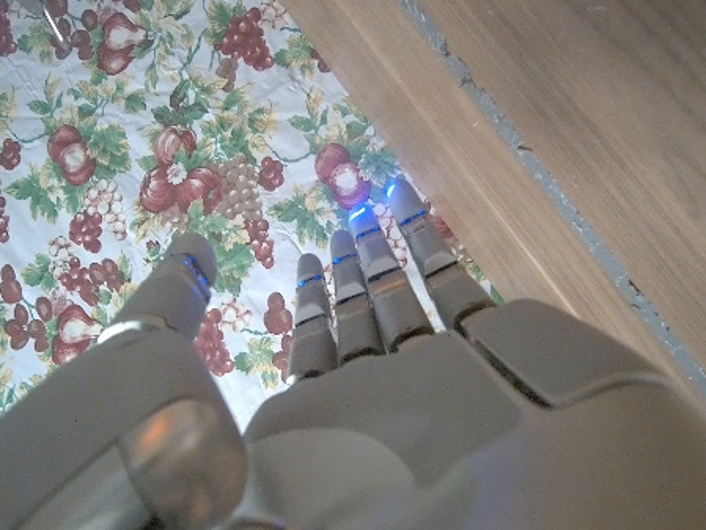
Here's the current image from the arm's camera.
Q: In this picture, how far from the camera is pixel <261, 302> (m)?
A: 0.505 m
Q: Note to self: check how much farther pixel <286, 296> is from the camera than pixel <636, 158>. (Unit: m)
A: 0.330 m
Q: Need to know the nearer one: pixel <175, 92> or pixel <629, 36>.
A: pixel <629, 36>
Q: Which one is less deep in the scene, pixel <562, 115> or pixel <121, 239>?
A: pixel <562, 115>
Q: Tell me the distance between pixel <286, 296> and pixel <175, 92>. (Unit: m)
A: 0.335 m
